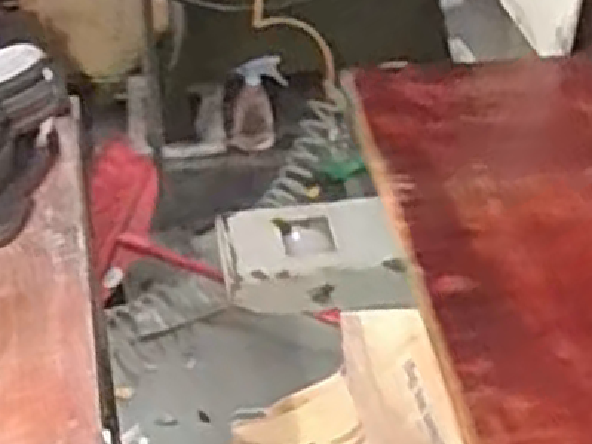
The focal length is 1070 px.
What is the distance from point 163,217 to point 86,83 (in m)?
0.420

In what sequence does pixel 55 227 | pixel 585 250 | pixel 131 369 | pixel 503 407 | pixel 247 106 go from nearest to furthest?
pixel 503 407 < pixel 585 250 < pixel 55 227 < pixel 131 369 < pixel 247 106

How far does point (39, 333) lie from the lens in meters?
0.939

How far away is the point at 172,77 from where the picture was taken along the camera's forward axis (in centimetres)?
221.7

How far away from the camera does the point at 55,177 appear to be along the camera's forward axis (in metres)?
1.125

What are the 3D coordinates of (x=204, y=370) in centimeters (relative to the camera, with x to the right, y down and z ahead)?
(-15.7, 25.3, 182.1)

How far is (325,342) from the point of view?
179.2cm

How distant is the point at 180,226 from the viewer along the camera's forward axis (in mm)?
2156

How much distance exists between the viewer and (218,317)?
190.0cm

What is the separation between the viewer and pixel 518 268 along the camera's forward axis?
2.214 feet

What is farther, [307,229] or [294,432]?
[294,432]

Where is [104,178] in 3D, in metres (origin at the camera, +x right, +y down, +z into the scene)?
(-0.351, -0.079, 1.940)

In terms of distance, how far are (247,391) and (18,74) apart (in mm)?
870

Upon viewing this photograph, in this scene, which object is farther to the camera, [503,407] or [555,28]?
[555,28]

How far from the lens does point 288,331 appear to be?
1.806 metres

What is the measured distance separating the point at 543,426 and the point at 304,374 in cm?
121.9

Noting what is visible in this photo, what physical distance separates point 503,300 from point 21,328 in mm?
474

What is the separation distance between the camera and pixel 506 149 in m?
0.756

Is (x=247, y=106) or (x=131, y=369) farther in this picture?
(x=247, y=106)

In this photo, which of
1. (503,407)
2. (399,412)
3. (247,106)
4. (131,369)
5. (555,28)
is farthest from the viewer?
(247,106)

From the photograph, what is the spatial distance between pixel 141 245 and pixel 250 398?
0.360 metres

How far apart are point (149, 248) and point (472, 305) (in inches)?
52.00

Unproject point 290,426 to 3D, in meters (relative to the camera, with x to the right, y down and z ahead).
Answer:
(-0.009, 0.312, 1.629)
